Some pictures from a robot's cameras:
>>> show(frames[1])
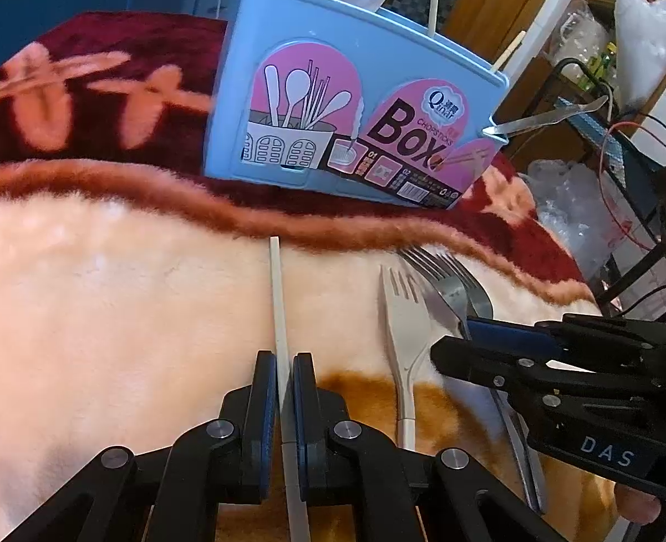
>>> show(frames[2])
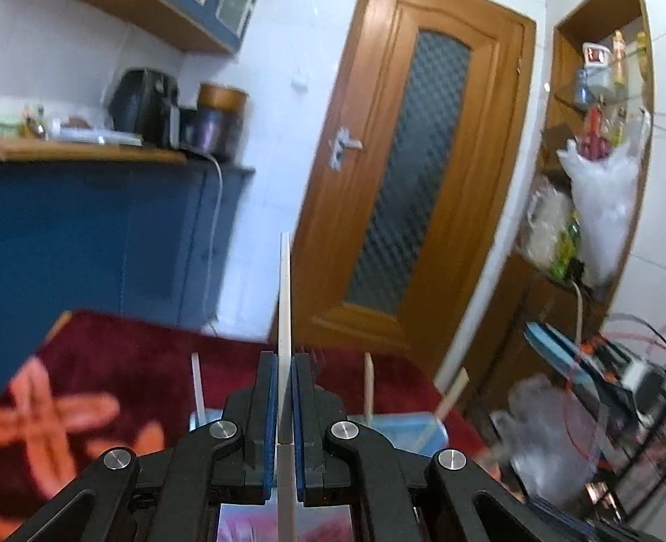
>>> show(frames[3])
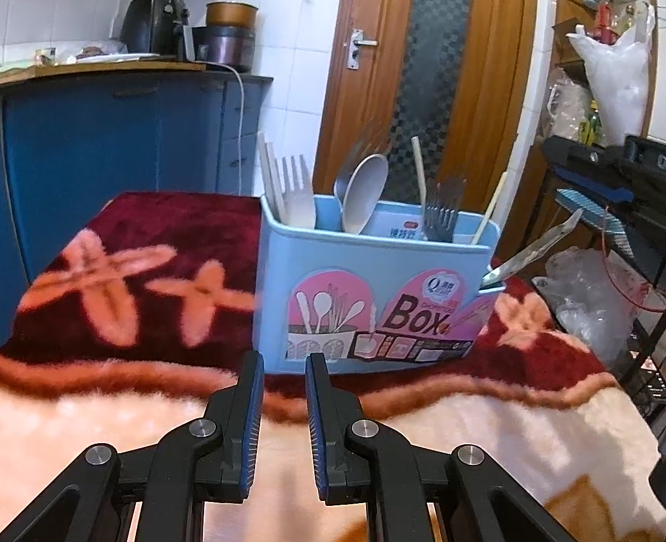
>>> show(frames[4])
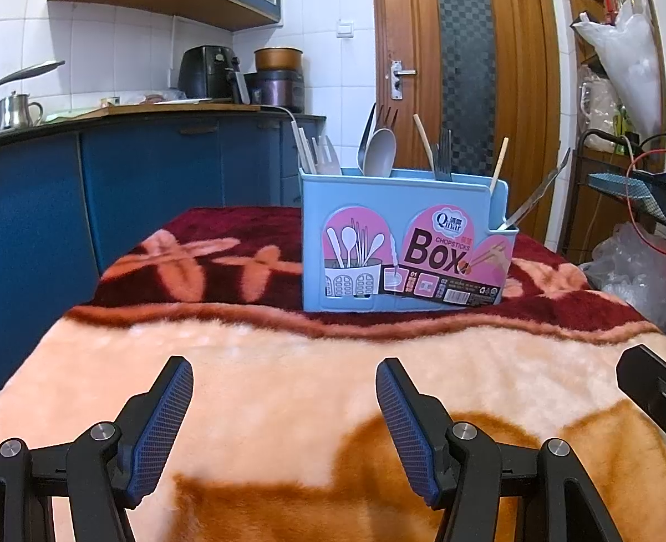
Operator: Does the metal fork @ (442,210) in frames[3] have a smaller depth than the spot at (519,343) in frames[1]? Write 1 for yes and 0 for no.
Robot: 0
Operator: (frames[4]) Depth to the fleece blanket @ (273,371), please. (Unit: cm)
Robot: 19.4
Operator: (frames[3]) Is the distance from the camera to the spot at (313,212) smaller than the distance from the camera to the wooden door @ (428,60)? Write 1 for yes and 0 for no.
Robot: 1
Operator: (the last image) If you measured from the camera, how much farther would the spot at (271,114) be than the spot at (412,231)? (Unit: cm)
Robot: 87.9
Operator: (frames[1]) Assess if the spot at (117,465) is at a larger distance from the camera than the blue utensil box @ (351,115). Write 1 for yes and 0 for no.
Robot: 0
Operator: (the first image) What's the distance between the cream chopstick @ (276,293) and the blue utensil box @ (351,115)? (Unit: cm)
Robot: 9.2
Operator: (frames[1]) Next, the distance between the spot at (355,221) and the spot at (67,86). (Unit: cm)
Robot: 22.2
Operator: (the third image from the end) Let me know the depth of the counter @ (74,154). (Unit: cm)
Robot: 47.2
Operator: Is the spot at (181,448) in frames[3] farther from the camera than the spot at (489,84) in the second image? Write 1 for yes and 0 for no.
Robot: 0
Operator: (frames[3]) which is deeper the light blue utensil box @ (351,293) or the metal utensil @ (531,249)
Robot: metal utensil
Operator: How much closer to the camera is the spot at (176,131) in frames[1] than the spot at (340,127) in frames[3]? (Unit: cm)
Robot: 117.2
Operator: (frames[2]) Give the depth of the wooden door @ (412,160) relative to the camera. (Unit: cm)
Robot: 134.8
